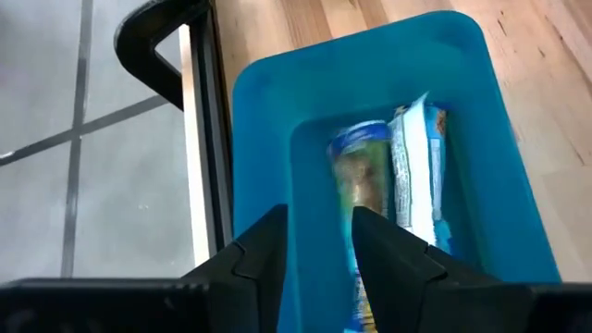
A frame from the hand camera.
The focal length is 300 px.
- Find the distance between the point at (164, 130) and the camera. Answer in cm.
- 132.0 centimetres.
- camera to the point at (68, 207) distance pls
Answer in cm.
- 137.0 centimetres.
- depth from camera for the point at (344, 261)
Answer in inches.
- 7.5 inches.
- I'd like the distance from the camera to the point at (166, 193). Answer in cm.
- 121.4 centimetres.
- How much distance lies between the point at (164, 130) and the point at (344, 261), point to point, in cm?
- 131.0 centimetres.
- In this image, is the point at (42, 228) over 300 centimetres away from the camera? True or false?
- False.
